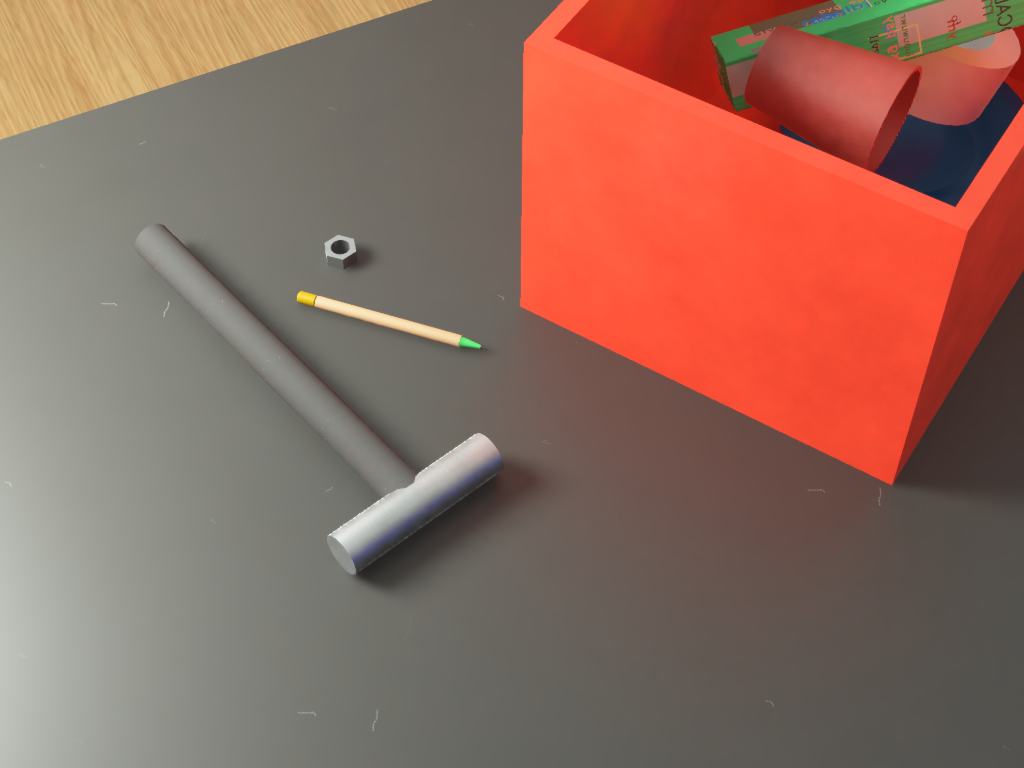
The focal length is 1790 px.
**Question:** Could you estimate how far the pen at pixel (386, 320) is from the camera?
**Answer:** 1130 millimeters.

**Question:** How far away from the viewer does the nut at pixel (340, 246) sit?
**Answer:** 1173 millimeters.

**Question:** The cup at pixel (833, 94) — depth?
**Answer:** 1044 millimeters.

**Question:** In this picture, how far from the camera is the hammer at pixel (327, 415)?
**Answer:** 1062 millimeters.

